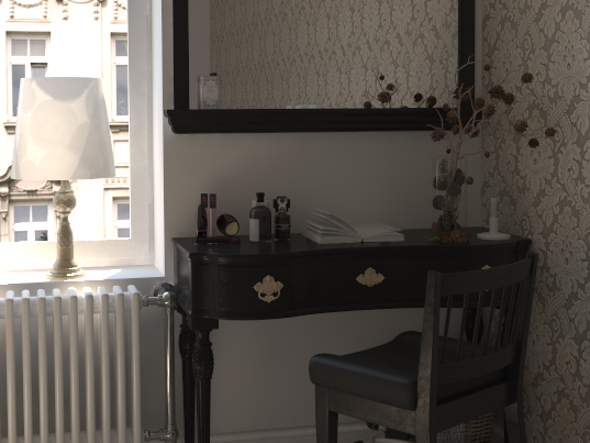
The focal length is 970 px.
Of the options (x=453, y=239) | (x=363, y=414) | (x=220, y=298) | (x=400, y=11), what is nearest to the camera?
(x=363, y=414)

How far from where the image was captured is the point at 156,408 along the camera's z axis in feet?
10.6

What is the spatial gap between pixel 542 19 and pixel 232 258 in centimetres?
121

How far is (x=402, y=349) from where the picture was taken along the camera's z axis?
2754 millimetres

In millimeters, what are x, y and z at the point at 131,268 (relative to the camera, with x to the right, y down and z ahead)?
(-566, 162, 3338)

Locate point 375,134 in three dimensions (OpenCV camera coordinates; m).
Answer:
(0.27, -0.30, 3.33)

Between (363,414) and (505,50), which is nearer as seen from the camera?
(363,414)

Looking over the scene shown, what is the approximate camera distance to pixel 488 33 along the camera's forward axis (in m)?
3.35

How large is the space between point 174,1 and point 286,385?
4.39ft

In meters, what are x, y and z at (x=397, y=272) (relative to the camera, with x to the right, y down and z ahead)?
(0.31, 0.15, 2.99)

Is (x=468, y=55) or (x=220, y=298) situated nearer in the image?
(x=220, y=298)

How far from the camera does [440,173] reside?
3.13 metres

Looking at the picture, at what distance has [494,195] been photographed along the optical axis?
336 cm

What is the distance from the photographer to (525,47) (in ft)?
10.2

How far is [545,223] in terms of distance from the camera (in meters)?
3.05

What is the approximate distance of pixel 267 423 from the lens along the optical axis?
3331mm

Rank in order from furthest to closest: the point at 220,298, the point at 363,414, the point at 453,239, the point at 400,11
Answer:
the point at 400,11 > the point at 453,239 > the point at 220,298 > the point at 363,414

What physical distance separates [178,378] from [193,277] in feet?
1.73

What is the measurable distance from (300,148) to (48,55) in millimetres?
915

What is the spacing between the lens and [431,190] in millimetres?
3173

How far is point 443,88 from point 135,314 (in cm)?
131

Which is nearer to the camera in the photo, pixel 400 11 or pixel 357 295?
pixel 357 295

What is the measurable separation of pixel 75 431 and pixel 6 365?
316 millimetres
